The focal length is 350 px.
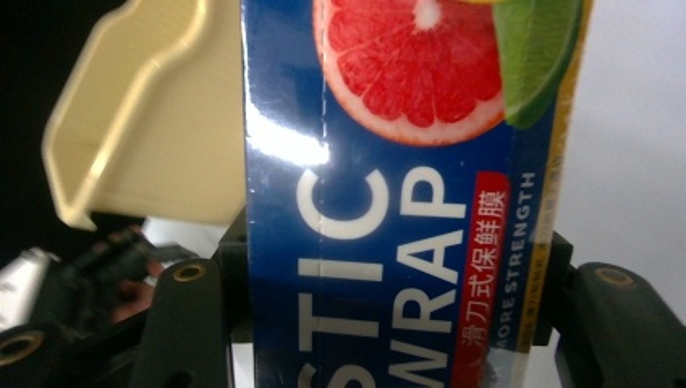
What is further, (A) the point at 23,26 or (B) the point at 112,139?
(A) the point at 23,26

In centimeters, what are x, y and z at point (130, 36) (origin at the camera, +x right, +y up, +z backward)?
(-22.8, 16.9, -37.5)

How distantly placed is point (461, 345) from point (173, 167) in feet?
0.98

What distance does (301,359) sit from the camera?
7.5 cm

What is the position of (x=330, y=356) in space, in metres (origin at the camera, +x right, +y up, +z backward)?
(-0.002, -0.035, -0.074)

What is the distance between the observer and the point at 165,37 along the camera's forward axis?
392 millimetres

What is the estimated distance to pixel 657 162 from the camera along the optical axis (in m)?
0.19

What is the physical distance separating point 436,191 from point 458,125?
1.2 cm

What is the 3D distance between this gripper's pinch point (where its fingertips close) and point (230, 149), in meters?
0.26

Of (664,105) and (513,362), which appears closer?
(513,362)

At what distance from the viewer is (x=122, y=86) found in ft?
1.28

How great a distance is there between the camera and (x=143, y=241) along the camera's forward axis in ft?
1.02

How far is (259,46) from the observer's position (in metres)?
0.06

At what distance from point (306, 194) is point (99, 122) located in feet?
1.40

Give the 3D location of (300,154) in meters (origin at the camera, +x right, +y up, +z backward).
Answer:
(-0.008, 0.007, -0.065)

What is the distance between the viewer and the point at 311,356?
75 millimetres

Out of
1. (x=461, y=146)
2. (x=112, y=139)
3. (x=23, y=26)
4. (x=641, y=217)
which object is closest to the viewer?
(x=461, y=146)

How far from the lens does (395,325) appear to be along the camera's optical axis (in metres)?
0.07

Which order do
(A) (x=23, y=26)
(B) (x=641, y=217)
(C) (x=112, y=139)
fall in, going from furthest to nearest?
1. (A) (x=23, y=26)
2. (C) (x=112, y=139)
3. (B) (x=641, y=217)

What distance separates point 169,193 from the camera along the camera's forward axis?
320mm

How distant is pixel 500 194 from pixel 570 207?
0.19 meters

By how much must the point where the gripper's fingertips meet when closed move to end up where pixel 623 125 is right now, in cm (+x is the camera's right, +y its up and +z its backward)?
(15.7, 4.7, -9.3)

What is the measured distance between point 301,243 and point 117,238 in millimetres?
312

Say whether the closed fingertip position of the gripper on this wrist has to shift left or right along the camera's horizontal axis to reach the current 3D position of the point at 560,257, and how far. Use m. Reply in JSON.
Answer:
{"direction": "right", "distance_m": 0.038}

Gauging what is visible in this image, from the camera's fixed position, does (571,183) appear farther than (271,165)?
Yes

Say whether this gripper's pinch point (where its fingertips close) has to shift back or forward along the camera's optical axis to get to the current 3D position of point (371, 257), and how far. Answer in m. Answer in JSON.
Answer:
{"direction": "back", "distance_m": 0.044}
